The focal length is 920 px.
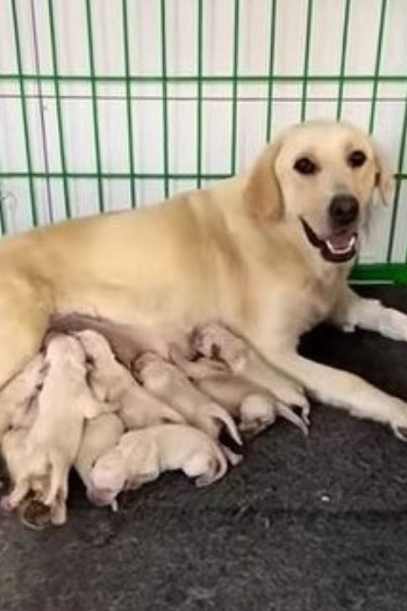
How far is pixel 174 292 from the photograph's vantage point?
1.82 meters

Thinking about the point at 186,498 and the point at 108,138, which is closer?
the point at 186,498

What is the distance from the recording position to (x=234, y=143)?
212cm

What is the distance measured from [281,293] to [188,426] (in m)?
0.37

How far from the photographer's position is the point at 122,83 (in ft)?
6.69

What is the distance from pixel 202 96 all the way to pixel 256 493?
36.8 inches

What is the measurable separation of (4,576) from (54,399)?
0.95 feet

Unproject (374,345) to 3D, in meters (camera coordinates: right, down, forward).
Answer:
(0.37, 0.09, 1.96)

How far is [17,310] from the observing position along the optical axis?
66.2 inches

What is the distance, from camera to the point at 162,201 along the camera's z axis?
202 centimetres

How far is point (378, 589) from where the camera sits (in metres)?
1.38

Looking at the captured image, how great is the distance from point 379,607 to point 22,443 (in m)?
0.63

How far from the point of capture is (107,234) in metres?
1.82

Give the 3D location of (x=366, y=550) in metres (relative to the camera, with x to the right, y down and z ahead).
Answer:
(0.26, 0.39, 1.45)

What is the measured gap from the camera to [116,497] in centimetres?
154

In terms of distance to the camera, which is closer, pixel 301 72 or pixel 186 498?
pixel 186 498

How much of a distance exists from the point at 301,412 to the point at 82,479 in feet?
1.43

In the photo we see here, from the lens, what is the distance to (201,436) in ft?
5.05

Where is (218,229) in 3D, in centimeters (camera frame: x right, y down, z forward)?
(3, -15, 184)

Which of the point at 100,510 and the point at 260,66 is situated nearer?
the point at 100,510

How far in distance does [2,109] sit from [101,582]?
1134 mm
